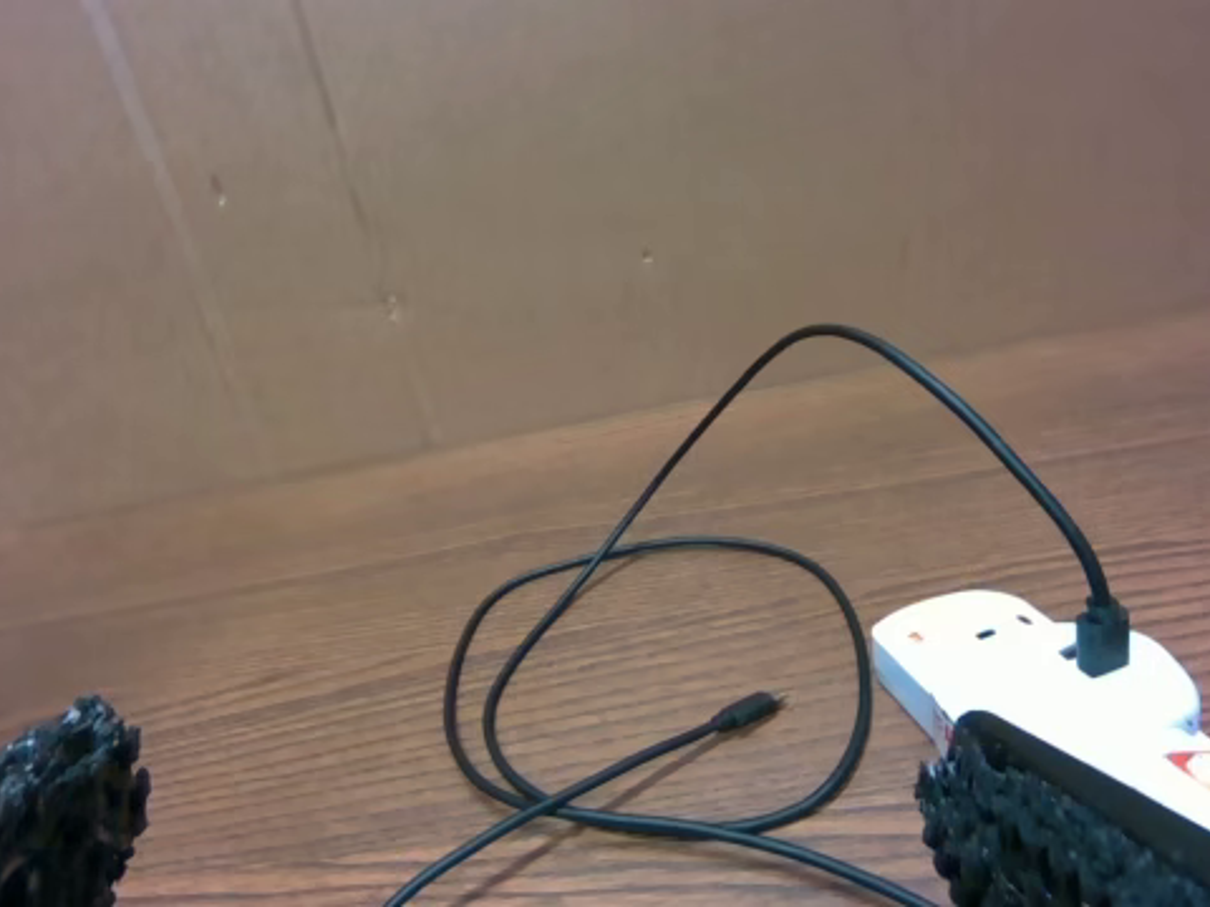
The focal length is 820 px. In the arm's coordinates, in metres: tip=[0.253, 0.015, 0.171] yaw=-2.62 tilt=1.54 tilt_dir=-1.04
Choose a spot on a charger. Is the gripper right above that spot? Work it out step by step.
Charger: at (1102, 646)
Where the gripper would land: below the image
Offset right in the image ~ 0.138 m
Offset up in the image ~ 0.118 m
Image right, in the arm's axes = (cos(yaw), sin(yaw)) = (cos(-2.62), sin(-2.62)) = (-0.867, -0.498)
Image up, in the arm's axes = (-sin(yaw), cos(yaw)) = (0.498, -0.867)
Move = offset right * image right + offset up * image up = 0.138 * (-0.867, -0.498) + 0.118 * (0.498, -0.867) = (-0.061, -0.171) m
Goal = tip + move = (0.253, 0.015) + (-0.061, -0.171) = (0.192, -0.156) m
Distance to move = sqrt((-0.061)**2 + (-0.171)**2) = 0.182 m
Lined up (within 0.02 m)? 0.182 >= 0.02, so no
